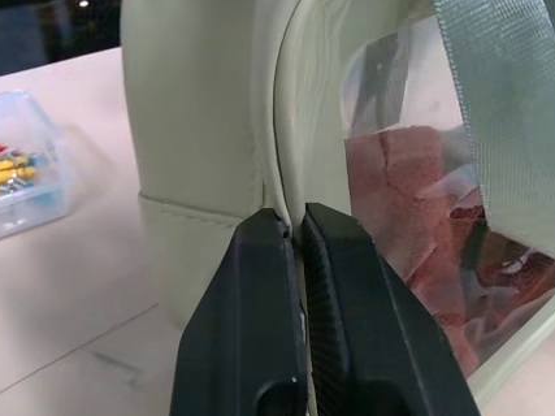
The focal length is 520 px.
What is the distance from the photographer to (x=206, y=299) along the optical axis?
0.07 m

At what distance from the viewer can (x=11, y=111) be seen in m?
0.35

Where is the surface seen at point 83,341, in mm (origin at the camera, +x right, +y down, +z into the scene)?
(-82, 56, 214)

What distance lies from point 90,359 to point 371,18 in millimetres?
170

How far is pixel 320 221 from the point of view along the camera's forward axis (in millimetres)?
88

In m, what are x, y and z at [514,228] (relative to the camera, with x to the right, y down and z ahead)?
(0.056, 0.005, 0.127)

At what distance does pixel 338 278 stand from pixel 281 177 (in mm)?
28

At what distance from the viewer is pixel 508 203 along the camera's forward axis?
12.3 centimetres

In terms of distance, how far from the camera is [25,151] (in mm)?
349

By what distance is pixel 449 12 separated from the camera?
0.339 ft

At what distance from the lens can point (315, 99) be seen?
0.323ft

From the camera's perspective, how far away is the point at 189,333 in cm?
6.8

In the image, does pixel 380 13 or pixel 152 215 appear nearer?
pixel 380 13

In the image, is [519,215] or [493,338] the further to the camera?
[493,338]

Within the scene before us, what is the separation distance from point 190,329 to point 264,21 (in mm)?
58

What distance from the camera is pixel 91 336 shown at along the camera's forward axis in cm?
21.7

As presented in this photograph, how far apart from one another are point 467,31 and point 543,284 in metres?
0.13

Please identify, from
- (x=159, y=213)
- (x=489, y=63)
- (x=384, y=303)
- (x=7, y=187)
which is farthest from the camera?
(x=7, y=187)

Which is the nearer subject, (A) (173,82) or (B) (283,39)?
(B) (283,39)

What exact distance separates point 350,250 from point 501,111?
2.24 inches

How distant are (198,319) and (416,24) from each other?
0.09 meters

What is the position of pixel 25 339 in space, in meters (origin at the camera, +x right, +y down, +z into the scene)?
(-0.109, 0.057, 0.217)

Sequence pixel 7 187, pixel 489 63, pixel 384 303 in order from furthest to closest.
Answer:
pixel 7 187 > pixel 489 63 > pixel 384 303
